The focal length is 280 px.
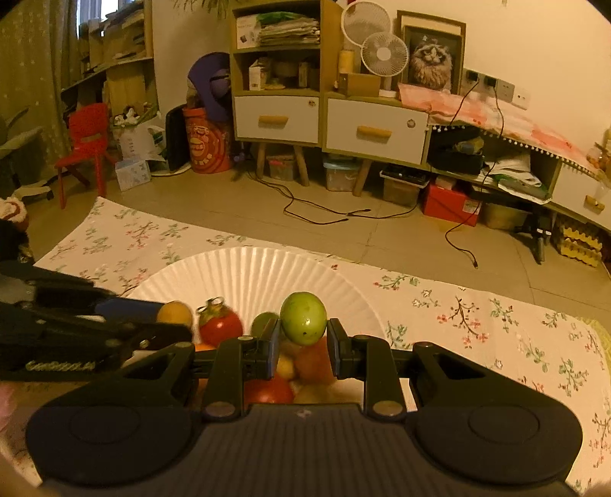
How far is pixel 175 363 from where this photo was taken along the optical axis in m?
0.07

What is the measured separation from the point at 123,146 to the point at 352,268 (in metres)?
1.58

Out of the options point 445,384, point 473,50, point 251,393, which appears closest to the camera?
point 445,384

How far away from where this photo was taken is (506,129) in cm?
70.9

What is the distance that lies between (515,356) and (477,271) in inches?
27.33

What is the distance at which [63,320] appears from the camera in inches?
3.60

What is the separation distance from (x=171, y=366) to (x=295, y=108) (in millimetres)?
1070

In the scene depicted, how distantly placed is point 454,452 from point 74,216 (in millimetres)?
1582

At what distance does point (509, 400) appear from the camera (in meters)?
0.05

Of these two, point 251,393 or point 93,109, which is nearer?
point 251,393

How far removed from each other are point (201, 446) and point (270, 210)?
1.03 m

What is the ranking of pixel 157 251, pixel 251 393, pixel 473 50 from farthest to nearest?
pixel 473 50 → pixel 157 251 → pixel 251 393

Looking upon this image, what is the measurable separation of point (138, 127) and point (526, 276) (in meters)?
1.90

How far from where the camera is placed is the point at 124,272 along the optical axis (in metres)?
0.29

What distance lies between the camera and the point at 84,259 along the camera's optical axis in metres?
0.30

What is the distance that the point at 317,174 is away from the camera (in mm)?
1192

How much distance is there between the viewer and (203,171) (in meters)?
1.31

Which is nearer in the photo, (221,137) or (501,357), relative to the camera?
(501,357)

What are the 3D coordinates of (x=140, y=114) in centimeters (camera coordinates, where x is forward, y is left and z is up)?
(125.1, 91.7, 82.1)

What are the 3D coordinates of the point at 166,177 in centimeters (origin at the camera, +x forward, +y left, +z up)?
(131.8, 71.8, 43.3)

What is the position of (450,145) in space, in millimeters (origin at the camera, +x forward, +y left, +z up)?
(829, -506, 394)

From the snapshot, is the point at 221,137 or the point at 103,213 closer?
the point at 103,213

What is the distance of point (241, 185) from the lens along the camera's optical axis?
1.21 metres
